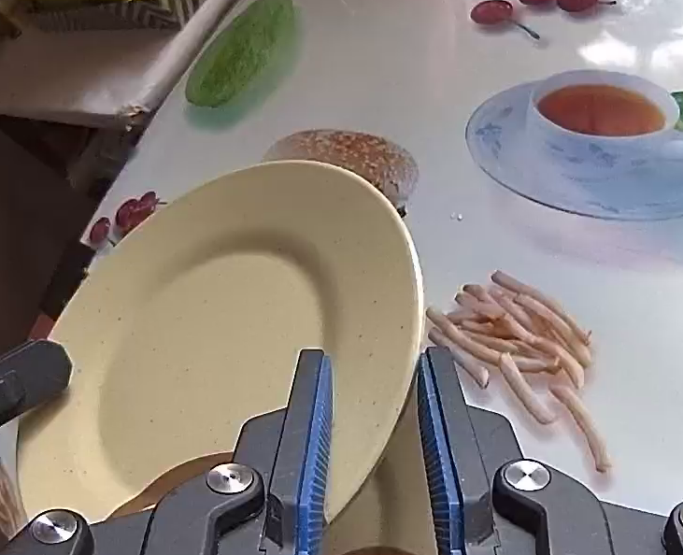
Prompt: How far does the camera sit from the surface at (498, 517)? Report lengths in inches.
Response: 3.1 in

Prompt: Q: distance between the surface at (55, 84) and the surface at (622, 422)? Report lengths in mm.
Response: 525 mm

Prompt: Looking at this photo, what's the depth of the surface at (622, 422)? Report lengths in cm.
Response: 15.7 cm

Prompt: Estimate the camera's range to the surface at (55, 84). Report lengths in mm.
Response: 472 mm

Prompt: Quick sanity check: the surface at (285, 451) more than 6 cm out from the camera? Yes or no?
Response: yes

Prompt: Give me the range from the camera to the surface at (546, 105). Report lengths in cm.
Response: 21.4 cm

